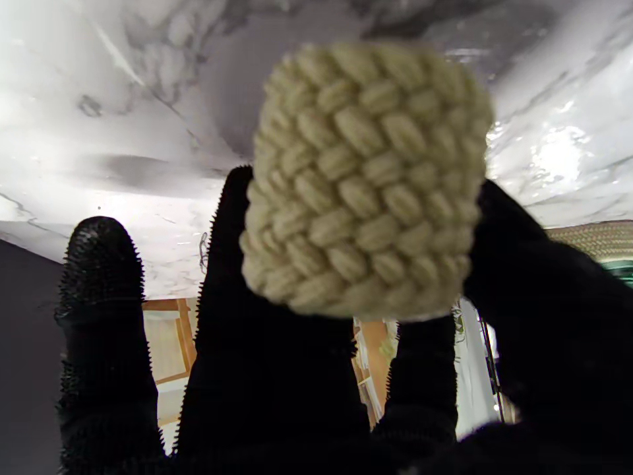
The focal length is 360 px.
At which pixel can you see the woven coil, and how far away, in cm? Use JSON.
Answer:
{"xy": [366, 179], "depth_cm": 6.3}

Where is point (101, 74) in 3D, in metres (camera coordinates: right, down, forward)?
(-0.043, -0.032, 0.069)

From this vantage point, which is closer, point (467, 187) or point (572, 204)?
point (467, 187)

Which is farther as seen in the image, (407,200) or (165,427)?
(165,427)

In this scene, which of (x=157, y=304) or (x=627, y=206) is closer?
(x=627, y=206)

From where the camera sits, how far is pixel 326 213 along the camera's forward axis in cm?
6.4

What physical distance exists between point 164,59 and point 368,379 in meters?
1.047

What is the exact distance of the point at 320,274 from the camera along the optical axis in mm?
65

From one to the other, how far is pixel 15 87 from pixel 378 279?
8.0cm

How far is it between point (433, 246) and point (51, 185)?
117 millimetres

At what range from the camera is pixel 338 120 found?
0.209 feet

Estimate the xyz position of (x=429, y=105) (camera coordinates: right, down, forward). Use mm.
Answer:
(19, -23, 63)

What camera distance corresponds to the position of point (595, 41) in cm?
8.2

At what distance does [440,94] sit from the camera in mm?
64

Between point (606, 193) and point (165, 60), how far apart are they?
24.8 centimetres

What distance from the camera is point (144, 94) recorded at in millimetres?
76

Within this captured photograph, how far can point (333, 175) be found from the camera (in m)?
0.063

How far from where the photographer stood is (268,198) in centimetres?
6.9
